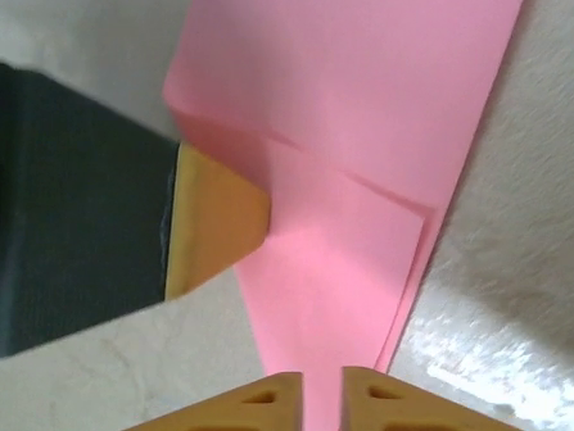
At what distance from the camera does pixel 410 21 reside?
0.114 m

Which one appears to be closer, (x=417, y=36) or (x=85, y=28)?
(x=417, y=36)

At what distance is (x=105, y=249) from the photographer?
0.109 metres

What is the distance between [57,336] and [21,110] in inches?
1.82

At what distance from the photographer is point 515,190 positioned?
0.104m

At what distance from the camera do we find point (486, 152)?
0.107 meters

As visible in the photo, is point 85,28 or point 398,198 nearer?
point 398,198

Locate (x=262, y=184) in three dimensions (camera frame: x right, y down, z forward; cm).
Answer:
(-0.7, -0.9, 14.8)

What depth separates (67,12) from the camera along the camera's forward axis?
197 millimetres

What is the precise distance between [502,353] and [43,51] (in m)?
0.204

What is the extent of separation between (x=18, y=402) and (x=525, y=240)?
0.892 ft

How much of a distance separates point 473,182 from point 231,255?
6.2cm

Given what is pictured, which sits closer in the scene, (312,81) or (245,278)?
(312,81)

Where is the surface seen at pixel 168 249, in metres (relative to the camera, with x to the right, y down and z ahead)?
(-0.026, 0.008, 0.114)

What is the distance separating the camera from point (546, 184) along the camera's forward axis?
100mm

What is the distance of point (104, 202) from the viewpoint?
0.108m

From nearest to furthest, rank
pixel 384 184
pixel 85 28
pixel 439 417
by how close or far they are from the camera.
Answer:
pixel 439 417 < pixel 384 184 < pixel 85 28

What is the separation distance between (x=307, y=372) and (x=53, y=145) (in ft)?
0.299

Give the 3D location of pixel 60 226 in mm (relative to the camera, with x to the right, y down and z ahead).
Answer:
(-45, 2, 104)

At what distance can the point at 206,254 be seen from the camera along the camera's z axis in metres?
0.121

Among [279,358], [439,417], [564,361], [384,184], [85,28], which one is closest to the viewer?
[439,417]

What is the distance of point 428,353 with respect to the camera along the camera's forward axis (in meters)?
0.122

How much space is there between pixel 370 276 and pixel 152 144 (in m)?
0.062
